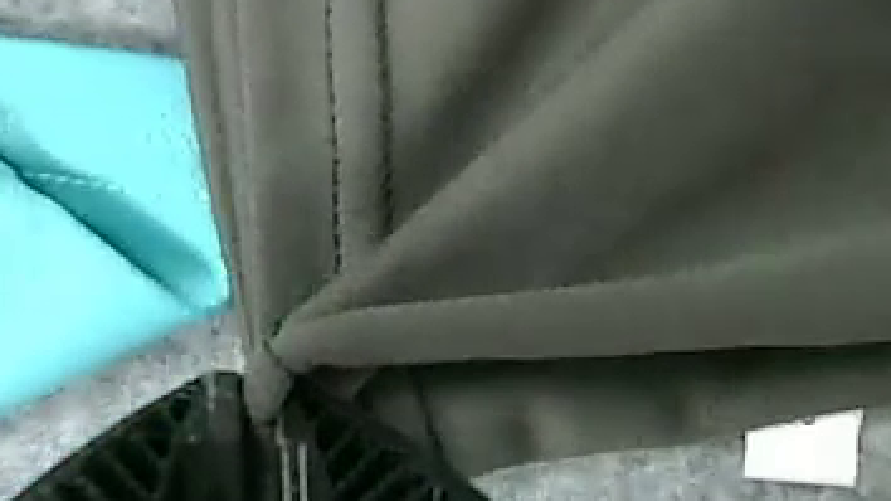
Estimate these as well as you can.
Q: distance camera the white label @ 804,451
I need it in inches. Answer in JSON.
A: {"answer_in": 5.7}
